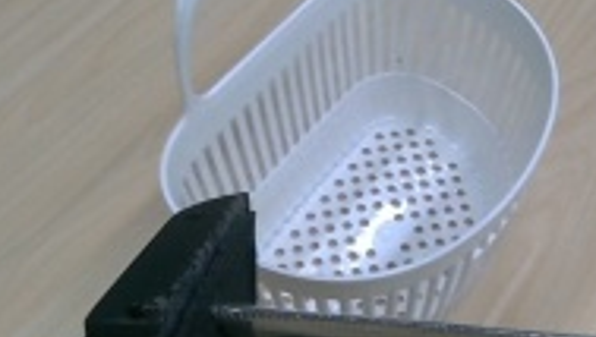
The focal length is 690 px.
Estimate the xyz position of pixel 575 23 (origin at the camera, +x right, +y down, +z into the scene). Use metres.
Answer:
(0.170, -0.089, 0.403)

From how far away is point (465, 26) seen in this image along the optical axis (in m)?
0.303

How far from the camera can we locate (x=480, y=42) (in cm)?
30.2

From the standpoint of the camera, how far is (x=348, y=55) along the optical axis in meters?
0.325

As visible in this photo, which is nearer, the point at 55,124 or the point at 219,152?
the point at 219,152

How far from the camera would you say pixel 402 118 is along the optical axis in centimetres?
36.7

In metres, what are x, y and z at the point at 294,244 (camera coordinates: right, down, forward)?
(-0.001, 0.037, 0.332)

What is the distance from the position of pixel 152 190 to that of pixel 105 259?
4.2 centimetres

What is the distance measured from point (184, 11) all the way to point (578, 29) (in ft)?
0.891

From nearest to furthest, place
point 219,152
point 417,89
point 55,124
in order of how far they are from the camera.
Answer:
point 219,152 → point 417,89 → point 55,124

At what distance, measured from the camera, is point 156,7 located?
0.437 m

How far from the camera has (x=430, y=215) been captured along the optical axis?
1.096 feet

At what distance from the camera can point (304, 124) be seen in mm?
327

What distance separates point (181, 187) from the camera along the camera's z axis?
0.256 m

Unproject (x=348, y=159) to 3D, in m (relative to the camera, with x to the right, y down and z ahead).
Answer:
(0.027, -0.005, 0.356)

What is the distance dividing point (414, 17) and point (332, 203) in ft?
0.323

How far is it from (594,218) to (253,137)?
174mm

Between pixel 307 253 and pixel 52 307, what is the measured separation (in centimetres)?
11.9

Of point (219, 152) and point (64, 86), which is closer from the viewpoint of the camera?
point (219, 152)

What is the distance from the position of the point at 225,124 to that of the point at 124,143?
0.123m

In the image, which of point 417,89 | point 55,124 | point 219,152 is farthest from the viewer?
point 55,124

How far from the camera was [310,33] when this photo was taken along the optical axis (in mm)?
292
